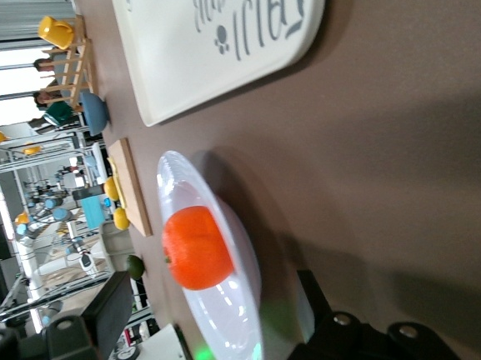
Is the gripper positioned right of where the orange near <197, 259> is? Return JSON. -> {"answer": true}
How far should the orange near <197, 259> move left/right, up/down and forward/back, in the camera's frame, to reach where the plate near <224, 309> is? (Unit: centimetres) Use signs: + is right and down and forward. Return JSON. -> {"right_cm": 2.0, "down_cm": 7.1, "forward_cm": 6.5}
